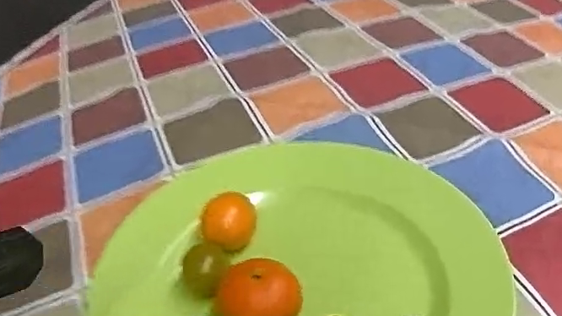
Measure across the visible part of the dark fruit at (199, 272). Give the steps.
Actual size ≈ 2.7 cm
Edges: (191, 290), (215, 244)
Size in pixels = √((215 - 191)² + (290 - 244)²) = 52 px
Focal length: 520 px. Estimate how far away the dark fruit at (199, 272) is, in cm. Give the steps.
Depth = focal length · actual size / size in pixels = 520 · 2.7 / 52 = 27.0 cm
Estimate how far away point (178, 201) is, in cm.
31.0
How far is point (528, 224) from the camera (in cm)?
30.2
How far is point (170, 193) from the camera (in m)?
0.313
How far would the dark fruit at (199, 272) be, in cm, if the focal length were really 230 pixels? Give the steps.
Depth = focal length · actual size / size in pixels = 230 · 2.7 / 52 = 11.9 cm
